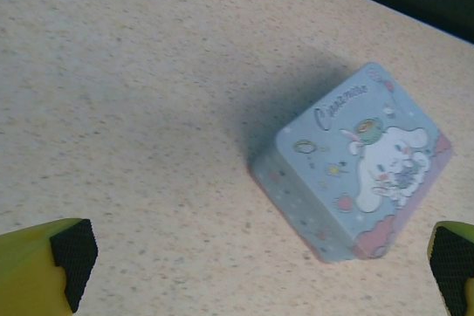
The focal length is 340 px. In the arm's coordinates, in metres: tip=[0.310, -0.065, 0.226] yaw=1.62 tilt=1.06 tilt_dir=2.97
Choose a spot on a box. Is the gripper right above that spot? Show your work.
Box: pixel (355, 161)
Where the gripper would land: (160, 289)
Error right in the image ≈ 0.144 m
Error up in the image ≈ 0.102 m
Image right, in the arm's axes = (cos(yaw), sin(yaw)) = (cos(1.62), sin(1.62)) = (-0.049, 0.999)
Image up, in the arm's axes = (-sin(yaw), cos(yaw)) = (-0.999, -0.049)
Move = error right · image right + error up · image up = 0.144 · (-0.049, 0.999) + 0.102 · (-0.999, -0.049) = (-0.109, 0.139) m
Target = tip + move = (0.310, -0.065) + (-0.109, 0.139) = (0.201, 0.074) m
Length of the move = √((-0.109)² + 0.139²) = 0.177 m
Lined up (within 0.02 m)? 0.177 ≥ 0.02, so no
